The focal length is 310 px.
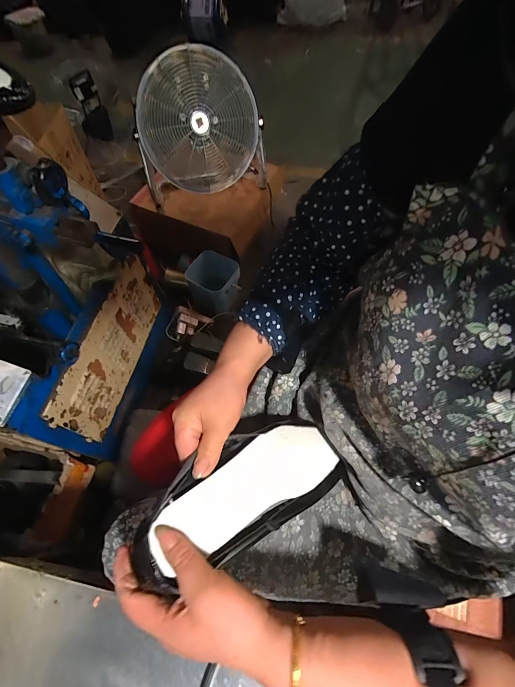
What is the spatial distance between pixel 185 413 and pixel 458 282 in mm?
255

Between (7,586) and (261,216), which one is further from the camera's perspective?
(261,216)

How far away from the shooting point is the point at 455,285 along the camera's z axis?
213 millimetres

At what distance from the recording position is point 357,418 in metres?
0.350

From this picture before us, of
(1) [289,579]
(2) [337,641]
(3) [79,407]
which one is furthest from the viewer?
(3) [79,407]

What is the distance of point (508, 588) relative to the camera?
34.3cm

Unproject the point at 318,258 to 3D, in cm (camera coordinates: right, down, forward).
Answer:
(7.2, -10.0, 37.8)

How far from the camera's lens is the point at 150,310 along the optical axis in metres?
1.169

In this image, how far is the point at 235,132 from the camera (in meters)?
1.430

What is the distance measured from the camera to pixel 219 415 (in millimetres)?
315

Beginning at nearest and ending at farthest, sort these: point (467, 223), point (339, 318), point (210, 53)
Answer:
point (467, 223) → point (339, 318) → point (210, 53)

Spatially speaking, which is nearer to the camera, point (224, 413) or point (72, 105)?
point (224, 413)

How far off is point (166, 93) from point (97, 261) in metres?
0.940

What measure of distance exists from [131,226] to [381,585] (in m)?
1.541

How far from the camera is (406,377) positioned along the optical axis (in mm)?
247

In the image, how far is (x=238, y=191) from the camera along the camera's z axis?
166.1 cm

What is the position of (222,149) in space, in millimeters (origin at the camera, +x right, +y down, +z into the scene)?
(-176, -912, 1508)

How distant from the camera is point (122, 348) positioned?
100.8cm

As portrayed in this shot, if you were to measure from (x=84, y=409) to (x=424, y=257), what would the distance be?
911mm

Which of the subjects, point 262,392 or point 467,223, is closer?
point 467,223

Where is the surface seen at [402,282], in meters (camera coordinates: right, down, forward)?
(0.112, -0.046, 0.247)

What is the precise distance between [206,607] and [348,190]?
1.231 ft

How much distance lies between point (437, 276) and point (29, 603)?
59.0 centimetres
